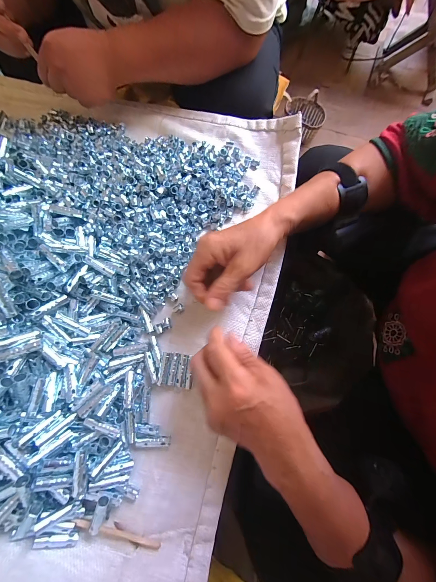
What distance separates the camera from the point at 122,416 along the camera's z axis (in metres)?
0.27

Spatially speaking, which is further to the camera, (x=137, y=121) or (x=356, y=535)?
(x=137, y=121)

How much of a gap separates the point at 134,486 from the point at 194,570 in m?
0.10

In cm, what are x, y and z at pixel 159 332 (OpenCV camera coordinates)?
(-7.4, 5.3, 30.7)

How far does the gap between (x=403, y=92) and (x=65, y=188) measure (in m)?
1.47

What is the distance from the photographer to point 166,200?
327 millimetres

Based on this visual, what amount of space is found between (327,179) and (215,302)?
0.643 feet

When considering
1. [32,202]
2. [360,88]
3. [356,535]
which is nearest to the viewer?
[356,535]

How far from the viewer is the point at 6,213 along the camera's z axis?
282 mm

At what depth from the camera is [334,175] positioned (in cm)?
28.3

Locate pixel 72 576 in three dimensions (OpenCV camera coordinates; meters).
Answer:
(-0.136, 0.268, 0.226)

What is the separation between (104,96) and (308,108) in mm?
913

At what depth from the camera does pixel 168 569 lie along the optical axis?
0.793 ft

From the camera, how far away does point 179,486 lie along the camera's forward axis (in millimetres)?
269

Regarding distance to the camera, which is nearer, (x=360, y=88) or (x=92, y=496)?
(x=92, y=496)

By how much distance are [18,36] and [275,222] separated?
455mm

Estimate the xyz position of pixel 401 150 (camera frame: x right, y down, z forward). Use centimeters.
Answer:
(20.5, -15.6, 26.9)

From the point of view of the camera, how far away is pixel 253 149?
0.39m

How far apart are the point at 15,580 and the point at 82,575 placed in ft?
0.18

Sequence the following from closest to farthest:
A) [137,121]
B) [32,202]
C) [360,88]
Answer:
[32,202]
[137,121]
[360,88]

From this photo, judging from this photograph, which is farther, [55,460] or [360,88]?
[360,88]

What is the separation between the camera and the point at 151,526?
0.855 ft

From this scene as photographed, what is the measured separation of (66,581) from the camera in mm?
221
